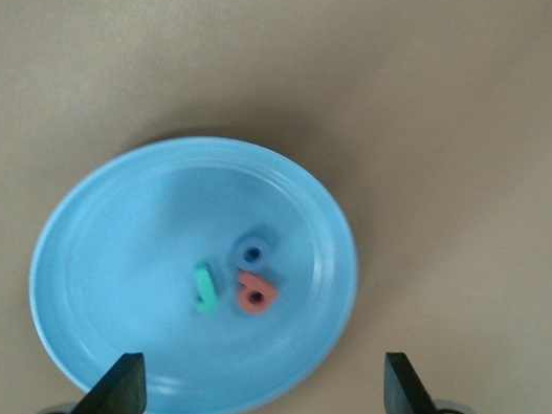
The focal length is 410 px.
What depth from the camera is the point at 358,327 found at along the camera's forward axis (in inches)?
12.62

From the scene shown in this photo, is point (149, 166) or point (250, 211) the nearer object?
point (149, 166)

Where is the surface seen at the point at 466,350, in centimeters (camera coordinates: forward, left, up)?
(35.3, -17.0, -12.8)

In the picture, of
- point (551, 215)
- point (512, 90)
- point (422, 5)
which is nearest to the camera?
point (422, 5)

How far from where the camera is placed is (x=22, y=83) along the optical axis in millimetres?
223

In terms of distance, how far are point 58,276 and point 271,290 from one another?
0.438 feet

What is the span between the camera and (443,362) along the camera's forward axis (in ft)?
1.152

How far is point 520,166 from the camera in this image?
1.003 feet

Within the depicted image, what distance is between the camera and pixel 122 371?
134 mm

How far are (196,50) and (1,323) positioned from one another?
209 mm

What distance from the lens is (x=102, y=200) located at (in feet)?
0.795

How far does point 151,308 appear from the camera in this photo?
274 millimetres

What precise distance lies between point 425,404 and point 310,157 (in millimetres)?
181

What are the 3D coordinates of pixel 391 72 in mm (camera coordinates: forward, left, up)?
(263, -76, 88)

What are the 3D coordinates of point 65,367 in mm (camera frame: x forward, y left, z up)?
(250, 128, -98)

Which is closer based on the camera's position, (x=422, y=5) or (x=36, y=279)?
(x=36, y=279)

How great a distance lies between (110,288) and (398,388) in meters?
0.200

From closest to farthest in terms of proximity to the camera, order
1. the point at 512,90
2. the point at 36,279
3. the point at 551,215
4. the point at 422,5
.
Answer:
the point at 36,279 < the point at 422,5 < the point at 512,90 < the point at 551,215

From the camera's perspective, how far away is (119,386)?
0.130 meters

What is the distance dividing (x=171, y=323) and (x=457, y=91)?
0.254 meters

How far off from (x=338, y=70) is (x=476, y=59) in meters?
0.100

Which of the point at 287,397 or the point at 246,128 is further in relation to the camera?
the point at 287,397

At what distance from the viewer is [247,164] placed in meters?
0.249
